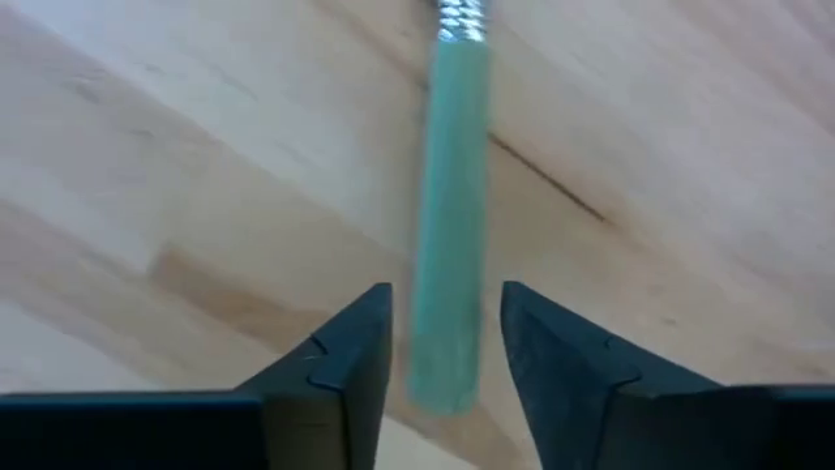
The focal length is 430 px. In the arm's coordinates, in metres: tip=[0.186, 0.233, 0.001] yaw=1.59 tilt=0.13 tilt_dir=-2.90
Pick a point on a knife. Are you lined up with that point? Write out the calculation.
Knife: at (449, 223)
Spot straight below the gripper: (455, 295)
Offset right in the image ≈ -0.002 m
Offset up in the image ≈ 0.019 m
Image right, in the arm's axes = (cos(yaw), sin(yaw)) = (cos(1.59), sin(1.59)) = (-0.019, 1.000)
Image up, in the arm's axes = (-sin(yaw), cos(yaw)) = (-1.000, -0.019)
Move = offset right × image right + offset up × image up = -0.002 × (-0.019, 1.000) + 0.019 × (-1.000, -0.019) = (-0.019, -0.002) m
Goal = tip + move = (0.186, 0.233) + (-0.019, -0.002) = (0.167, 0.231) m
Distance to move = √((-0.019)² + (-0.002)²) = 0.019 m
Lined up (within 0.02 m)? 0.019 < 0.02, so yes
